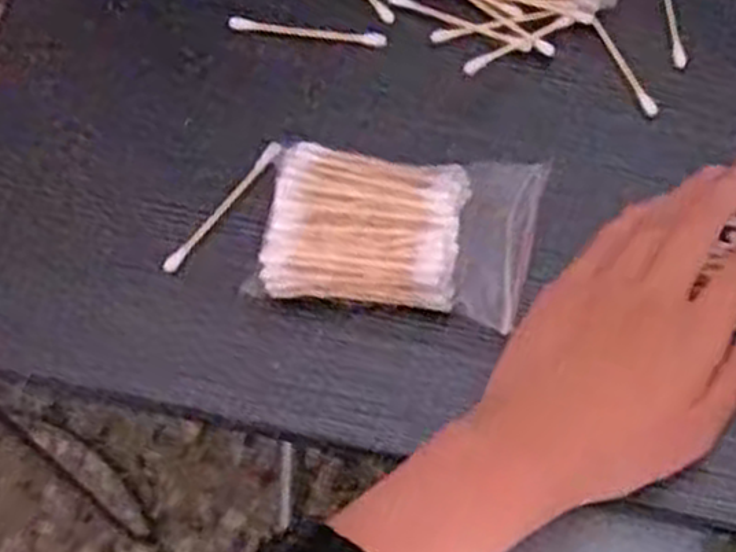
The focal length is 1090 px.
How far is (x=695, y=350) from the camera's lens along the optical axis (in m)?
0.38

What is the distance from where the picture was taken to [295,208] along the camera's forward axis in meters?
0.42

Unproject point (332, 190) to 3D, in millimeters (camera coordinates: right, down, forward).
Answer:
(-12, -33, 426)

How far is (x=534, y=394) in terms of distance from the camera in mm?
375

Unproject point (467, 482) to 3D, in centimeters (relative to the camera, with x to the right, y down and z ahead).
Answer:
(3.3, 6.8, 35.5)

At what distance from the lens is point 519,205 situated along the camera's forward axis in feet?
1.39

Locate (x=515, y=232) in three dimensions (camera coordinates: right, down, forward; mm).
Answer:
(58, -17, 420)

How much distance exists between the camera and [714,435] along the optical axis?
386mm

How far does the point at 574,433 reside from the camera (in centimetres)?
36.0

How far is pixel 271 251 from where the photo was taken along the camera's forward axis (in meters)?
0.42

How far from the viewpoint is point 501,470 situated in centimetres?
35.7

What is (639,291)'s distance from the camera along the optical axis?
39.6 centimetres
